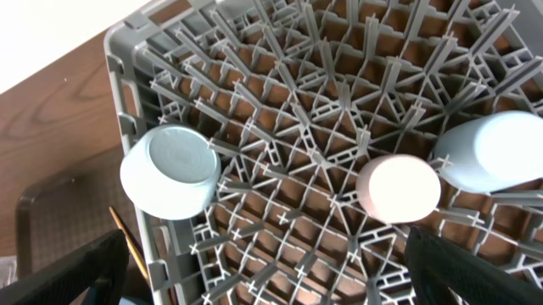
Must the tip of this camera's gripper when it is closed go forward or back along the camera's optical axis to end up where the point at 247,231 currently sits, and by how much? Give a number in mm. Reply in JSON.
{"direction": "forward", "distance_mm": 202}

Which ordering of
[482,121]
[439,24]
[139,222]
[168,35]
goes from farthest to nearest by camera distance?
[168,35], [439,24], [139,222], [482,121]

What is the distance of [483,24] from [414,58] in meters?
0.078

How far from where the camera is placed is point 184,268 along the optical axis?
13.65 inches

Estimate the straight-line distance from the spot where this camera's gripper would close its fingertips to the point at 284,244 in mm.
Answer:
267

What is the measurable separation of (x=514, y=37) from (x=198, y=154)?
1.258 feet

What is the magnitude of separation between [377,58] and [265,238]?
10.73 inches

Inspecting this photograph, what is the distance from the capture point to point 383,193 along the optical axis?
0.240 metres

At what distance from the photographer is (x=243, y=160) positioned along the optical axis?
378 mm

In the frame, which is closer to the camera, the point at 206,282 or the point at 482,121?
the point at 482,121

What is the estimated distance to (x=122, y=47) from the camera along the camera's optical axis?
0.400 meters

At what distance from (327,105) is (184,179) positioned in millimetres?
197

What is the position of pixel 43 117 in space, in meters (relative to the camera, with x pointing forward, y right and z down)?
(0.536, -0.443, -0.066)

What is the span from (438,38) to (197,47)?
30.9cm

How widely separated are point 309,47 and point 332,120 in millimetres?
108

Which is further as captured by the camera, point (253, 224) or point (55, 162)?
point (55, 162)

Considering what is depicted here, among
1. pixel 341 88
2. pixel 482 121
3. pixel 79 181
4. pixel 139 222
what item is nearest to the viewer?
pixel 482 121

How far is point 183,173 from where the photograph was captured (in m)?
0.299

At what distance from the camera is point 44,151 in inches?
20.46

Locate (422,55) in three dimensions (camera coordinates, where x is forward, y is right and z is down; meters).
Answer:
(0.339, 0.191, -0.119)

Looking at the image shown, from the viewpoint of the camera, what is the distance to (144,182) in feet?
0.940

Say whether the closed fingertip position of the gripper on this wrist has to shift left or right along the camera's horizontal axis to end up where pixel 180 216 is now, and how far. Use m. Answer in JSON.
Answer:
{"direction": "left", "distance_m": 0.099}

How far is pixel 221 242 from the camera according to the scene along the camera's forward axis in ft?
1.146

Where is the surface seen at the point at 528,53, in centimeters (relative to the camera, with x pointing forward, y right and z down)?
(30.0, 28.5, -10.7)

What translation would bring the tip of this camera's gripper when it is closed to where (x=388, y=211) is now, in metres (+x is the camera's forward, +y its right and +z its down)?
(0.147, 0.105, 0.018)

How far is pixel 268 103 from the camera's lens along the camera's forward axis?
39.2cm

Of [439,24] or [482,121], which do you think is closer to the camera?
[482,121]
